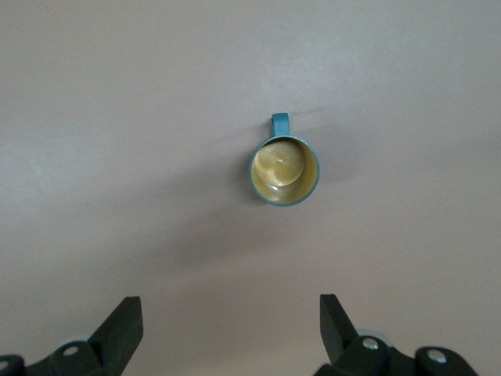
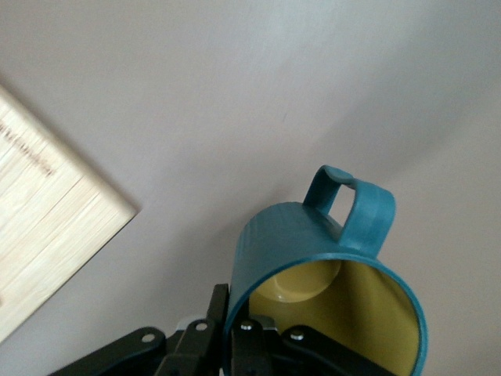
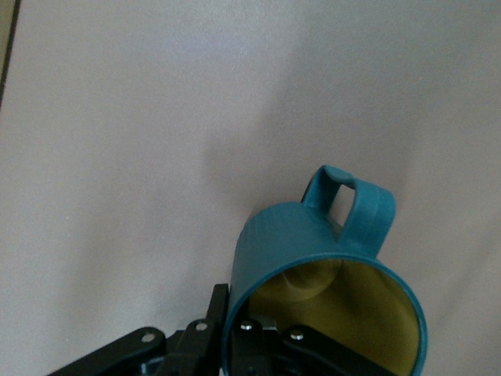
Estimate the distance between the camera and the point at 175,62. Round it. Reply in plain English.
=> The point at 175,62 sits about 0.18 m away.
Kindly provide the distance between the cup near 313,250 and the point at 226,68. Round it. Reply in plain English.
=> It comes to 0.12 m.
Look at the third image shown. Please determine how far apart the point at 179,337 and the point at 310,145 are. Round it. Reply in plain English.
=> 0.13 m
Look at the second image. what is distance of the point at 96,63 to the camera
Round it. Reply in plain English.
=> About 0.29 m.
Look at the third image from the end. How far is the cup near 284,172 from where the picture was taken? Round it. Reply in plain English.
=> Approximately 0.44 m.
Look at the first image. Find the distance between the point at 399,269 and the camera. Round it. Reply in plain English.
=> Around 0.47 m.
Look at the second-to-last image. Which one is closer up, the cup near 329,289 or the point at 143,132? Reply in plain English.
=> The cup near 329,289 is nearer.
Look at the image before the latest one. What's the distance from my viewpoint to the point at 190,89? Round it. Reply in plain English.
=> It's about 0.29 m away.
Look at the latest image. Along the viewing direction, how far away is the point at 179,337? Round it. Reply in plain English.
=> 0.12 m or so.
